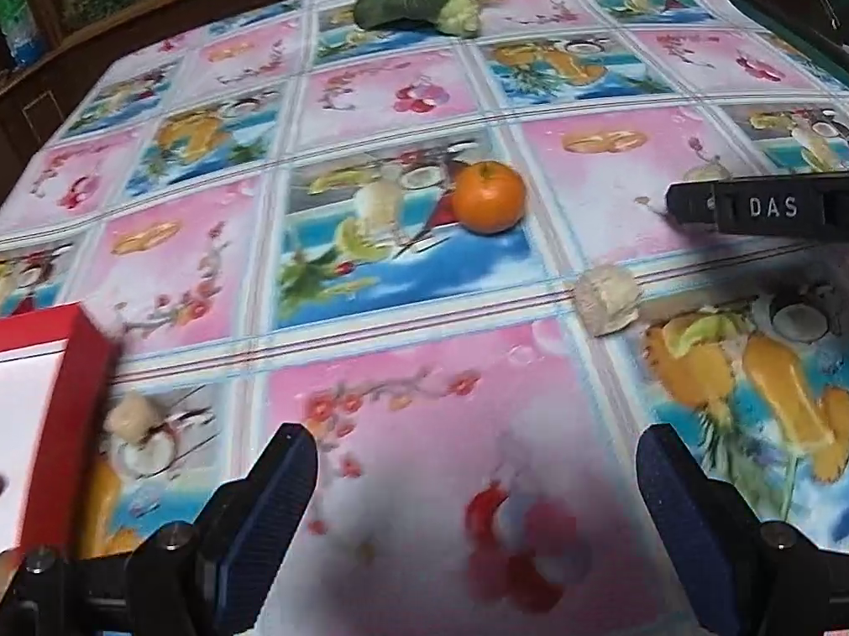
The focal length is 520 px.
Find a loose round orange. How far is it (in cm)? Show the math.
Location: (489, 197)
Endpoints: (450, 198), (526, 198)
Size in pixels = 526 - 450 = 76 px
Actual size ≈ 3.5 cm
Depth = focal length · actual size / size in pixels = 520 · 3.5 / 76 = 23.9 cm
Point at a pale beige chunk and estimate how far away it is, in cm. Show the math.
Location: (606, 298)
Endpoints: (592, 268), (623, 329)
Size in pixels = √((623 - 592)² + (329 - 268)²) = 68 px
Actual size ≈ 2.7 cm
Depth = focal length · actual size / size in pixels = 520 · 2.7 / 68 = 20.6 cm
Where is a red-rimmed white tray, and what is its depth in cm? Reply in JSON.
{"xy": [80, 388], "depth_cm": 17.4}
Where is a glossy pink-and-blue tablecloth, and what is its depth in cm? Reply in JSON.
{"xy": [399, 414], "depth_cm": 18.8}
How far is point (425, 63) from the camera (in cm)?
39.0
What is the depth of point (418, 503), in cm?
16.4
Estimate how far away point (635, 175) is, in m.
0.273
